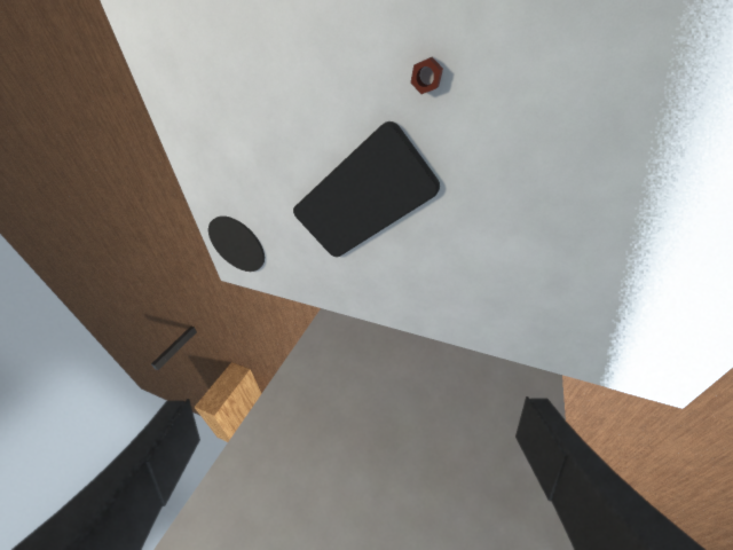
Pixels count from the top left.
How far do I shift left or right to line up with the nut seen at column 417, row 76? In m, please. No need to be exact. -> 0.04 m to the right
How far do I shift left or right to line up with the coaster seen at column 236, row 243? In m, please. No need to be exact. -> 0.17 m to the left
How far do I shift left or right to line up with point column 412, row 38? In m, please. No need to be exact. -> 0.04 m to the right
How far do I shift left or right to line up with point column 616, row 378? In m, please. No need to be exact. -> 0.27 m to the right
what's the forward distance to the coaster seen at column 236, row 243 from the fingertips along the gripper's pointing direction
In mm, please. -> 347 mm
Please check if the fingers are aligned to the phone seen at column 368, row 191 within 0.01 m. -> no
